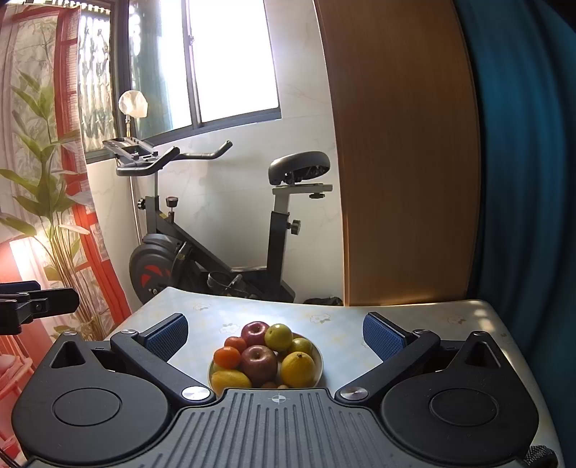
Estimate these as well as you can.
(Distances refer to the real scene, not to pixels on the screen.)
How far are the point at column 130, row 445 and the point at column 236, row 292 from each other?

Approximately 33.4 in.

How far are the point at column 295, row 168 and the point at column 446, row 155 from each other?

Approximately 16.7 in.

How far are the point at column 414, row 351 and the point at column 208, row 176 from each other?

Approximately 51.7 in.

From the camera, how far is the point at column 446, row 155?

Approximately 17.2 in.

